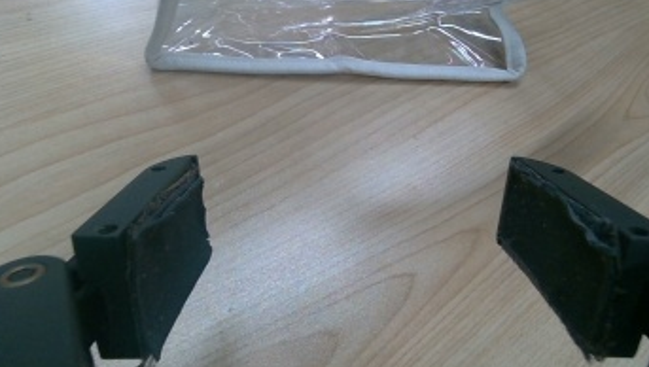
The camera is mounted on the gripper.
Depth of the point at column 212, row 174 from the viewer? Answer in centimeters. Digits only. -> 17.1
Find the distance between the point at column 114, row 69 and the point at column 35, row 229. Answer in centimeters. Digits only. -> 8.5
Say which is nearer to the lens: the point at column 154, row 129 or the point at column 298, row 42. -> point at column 154, row 129
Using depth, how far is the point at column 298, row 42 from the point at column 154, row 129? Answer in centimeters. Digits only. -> 8.9
